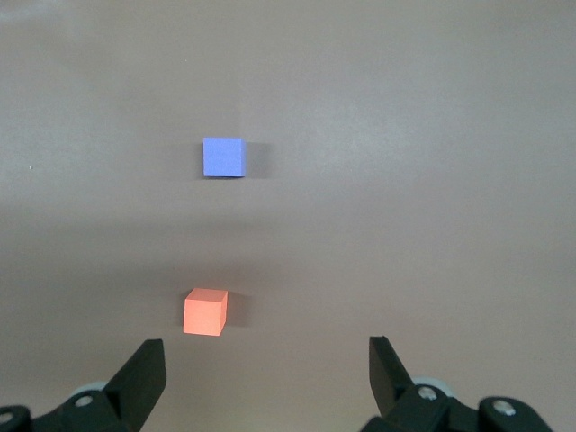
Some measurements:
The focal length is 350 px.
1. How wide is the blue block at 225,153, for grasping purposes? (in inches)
2.5
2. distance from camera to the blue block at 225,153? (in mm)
540
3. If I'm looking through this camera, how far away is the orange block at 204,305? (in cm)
57.6
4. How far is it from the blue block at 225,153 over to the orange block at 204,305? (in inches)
9.9
